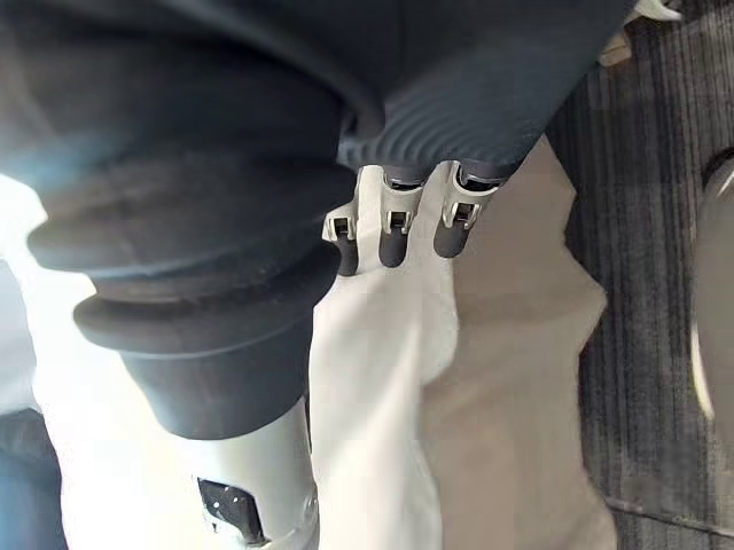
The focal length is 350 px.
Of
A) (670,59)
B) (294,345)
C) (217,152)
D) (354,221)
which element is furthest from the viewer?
(670,59)

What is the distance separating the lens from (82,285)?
0.169 m

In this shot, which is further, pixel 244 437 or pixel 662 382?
pixel 662 382

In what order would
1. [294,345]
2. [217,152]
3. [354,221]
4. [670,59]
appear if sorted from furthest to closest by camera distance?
[670,59] → [354,221] → [294,345] → [217,152]

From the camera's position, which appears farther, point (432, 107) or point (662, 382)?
point (662, 382)

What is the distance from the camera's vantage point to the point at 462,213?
5.72 inches

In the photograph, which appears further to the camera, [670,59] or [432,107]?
[670,59]

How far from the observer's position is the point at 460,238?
0.540ft

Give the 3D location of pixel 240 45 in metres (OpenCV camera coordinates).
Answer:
(-0.013, -0.027, 0.038)

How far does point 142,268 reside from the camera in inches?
1.92

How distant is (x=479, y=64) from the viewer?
2.10 inches

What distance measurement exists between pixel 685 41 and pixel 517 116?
54.0 centimetres

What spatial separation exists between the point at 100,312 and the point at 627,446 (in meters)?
0.621

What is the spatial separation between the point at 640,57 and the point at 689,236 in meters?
0.232

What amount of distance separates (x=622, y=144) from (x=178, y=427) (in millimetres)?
578

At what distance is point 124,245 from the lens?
0.151ft

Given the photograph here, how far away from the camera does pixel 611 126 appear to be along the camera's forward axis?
1.491ft

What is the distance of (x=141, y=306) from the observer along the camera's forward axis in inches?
2.15

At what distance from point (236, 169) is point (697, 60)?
589mm

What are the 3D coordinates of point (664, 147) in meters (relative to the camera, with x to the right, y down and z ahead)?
(0.374, -0.174, 0.418)

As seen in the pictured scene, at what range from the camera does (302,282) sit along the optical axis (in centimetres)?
6.1

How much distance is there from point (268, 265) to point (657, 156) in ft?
1.822

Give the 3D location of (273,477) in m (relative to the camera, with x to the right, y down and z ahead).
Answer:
(-0.019, 0.043, 0.079)
